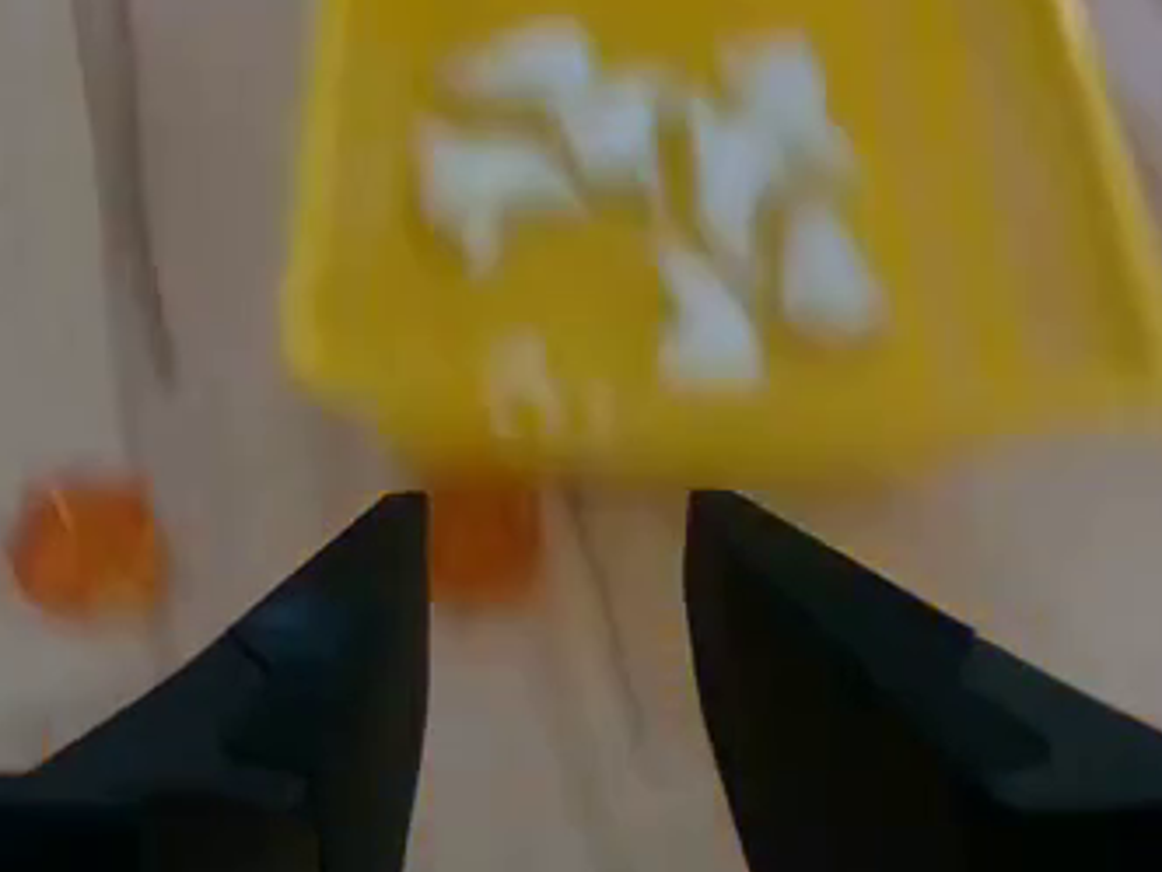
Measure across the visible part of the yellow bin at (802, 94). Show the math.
Physical size: about 11.3 cm
Opposite edges: (309, 94), (1104, 94)
Size in the image = 1104 - 309 = 795 px
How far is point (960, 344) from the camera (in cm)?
18.6
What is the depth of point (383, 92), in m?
0.197
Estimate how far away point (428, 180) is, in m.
0.215
